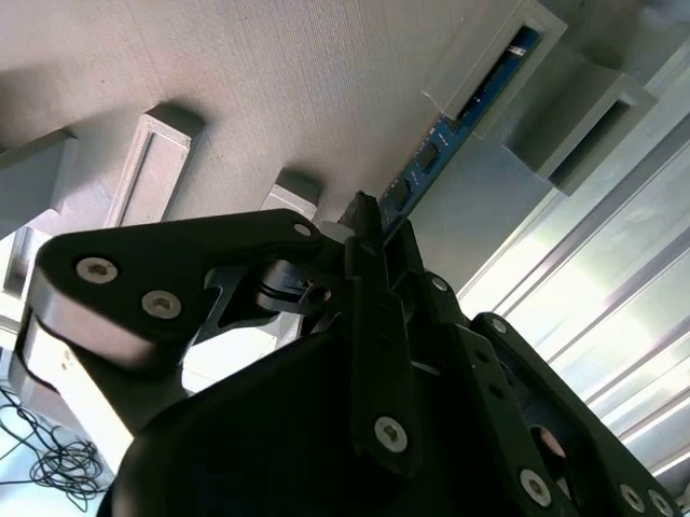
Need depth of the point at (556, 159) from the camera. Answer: About 12.9cm.
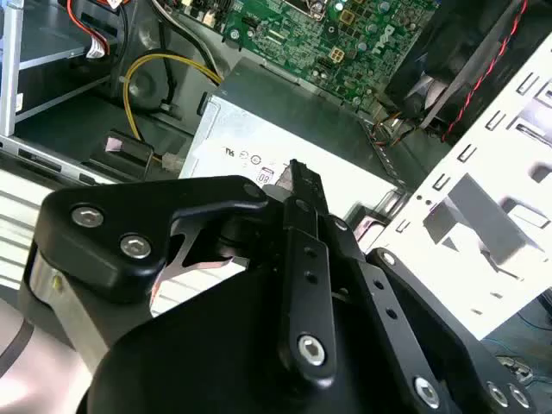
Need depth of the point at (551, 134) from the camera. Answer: About 35.4cm.
